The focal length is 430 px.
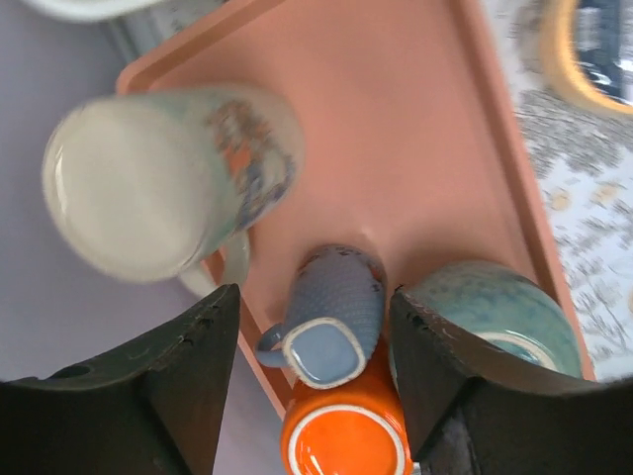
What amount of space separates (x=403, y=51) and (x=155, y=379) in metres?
0.249

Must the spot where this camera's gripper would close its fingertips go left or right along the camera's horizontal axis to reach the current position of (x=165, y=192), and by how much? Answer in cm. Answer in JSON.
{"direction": "left", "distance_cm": 5.6}

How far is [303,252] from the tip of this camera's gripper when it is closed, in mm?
163

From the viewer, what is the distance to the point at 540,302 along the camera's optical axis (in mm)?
226

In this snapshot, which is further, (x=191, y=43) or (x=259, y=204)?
(x=191, y=43)

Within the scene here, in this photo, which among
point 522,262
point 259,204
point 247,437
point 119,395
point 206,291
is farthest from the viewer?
point 247,437

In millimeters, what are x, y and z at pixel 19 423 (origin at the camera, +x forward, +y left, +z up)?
(45, 32, -20)

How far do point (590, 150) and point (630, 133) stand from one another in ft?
0.080

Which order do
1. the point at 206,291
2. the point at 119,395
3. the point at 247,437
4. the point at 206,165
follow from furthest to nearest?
the point at 247,437 > the point at 206,291 > the point at 206,165 > the point at 119,395

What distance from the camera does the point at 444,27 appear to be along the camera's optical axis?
0.834ft

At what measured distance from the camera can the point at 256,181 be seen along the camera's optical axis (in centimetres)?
20.4

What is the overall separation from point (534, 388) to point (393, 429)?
0.668 feet

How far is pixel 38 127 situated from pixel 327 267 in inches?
7.54

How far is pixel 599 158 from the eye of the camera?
275 millimetres

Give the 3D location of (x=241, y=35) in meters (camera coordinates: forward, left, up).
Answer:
(0.273, 0.048, 0.130)

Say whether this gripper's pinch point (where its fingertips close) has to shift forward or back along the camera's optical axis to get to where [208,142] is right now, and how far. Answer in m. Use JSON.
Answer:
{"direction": "forward", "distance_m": 0.020}

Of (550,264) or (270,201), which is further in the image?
(550,264)

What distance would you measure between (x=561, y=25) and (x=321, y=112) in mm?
142

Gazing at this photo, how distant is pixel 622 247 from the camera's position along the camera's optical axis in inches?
11.39

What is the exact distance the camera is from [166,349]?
87 millimetres

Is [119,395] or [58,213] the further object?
[58,213]

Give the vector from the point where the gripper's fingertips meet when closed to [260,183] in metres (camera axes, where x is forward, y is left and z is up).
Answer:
(0.059, 0.026, 0.047)

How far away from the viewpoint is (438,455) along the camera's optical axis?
0.086 meters

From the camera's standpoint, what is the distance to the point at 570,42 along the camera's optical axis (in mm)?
226

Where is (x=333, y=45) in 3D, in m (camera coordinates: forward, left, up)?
(0.267, -0.011, 0.121)

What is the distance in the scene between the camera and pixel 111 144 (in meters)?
0.157

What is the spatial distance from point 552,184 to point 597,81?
75 mm
